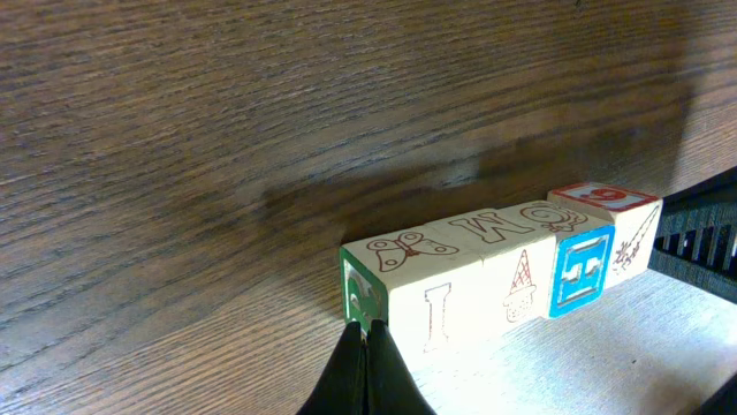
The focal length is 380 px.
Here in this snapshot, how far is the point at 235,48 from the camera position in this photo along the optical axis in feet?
0.286

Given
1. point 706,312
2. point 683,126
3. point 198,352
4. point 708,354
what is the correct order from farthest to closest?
point 708,354 > point 706,312 > point 683,126 > point 198,352

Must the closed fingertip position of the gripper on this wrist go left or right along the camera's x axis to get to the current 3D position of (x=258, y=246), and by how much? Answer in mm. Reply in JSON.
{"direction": "left", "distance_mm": 30}

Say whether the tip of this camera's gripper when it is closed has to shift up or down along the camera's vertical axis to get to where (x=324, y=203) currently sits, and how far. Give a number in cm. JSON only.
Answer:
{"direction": "up", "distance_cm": 3.5}

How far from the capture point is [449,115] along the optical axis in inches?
4.75

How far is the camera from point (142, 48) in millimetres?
79

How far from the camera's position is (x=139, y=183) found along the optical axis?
0.086 meters

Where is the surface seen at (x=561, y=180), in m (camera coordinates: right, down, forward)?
(0.081, -0.012, 0.156)

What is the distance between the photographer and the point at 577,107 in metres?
0.148

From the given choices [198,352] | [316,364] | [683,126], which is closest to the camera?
[198,352]

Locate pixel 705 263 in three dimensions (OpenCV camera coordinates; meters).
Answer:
(0.140, 0.023, 0.154)

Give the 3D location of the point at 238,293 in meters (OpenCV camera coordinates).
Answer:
(-0.037, 0.024, 0.105)

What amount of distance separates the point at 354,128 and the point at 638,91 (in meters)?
0.140

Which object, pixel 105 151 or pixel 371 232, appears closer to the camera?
pixel 105 151

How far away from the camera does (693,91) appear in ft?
0.608

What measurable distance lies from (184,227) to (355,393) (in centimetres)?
5.9

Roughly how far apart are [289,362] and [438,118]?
0.091m

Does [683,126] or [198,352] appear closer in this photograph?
[198,352]

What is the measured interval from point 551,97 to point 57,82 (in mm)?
148

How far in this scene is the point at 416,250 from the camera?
4.34 inches

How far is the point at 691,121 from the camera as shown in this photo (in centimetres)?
19.3

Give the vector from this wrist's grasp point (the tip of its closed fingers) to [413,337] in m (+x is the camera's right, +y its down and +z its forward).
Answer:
(0.013, 0.000, 0.004)

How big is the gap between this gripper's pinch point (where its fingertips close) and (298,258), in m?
0.031

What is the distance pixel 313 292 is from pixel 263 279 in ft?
0.055

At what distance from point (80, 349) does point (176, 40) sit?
7.7 centimetres

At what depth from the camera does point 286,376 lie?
4.73 inches

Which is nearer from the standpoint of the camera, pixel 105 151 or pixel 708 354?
pixel 105 151
